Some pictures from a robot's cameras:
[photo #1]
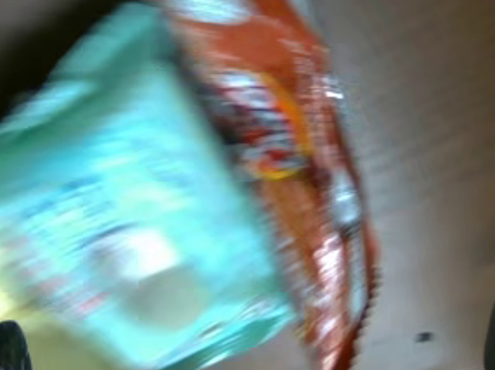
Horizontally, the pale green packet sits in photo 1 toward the left.
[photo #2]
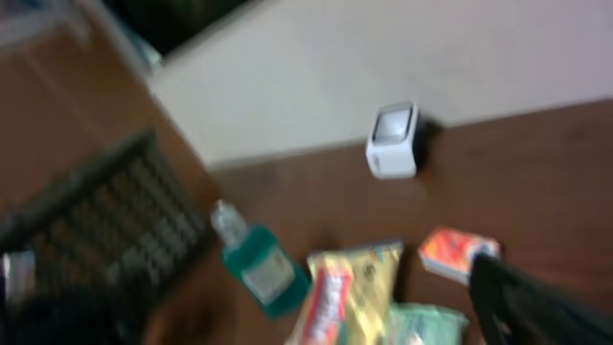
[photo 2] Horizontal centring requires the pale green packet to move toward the left.
